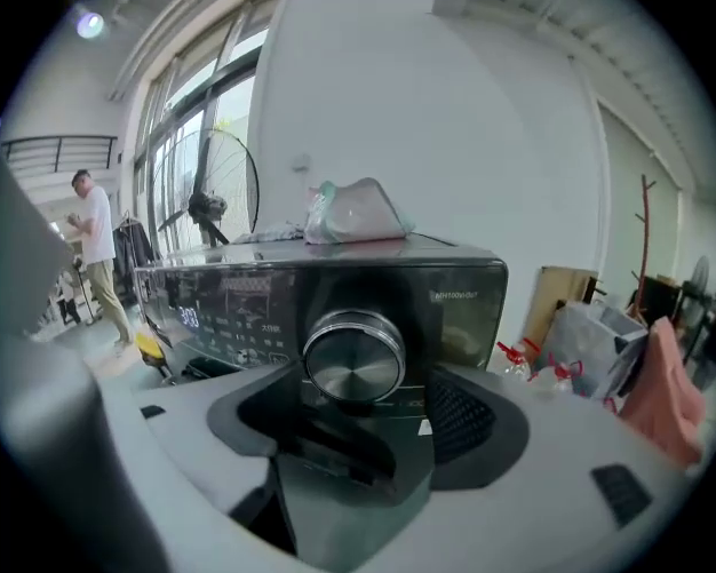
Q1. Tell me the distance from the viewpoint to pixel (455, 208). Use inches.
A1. Looks like 31.7 in.

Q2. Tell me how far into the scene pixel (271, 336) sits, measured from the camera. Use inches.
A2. It's roughly 4.3 in from the lens.

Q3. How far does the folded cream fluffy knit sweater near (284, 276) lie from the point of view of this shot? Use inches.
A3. I can't tell, because I don't see any folded cream fluffy knit sweater.

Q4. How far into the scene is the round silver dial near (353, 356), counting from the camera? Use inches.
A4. That's 3.5 in.

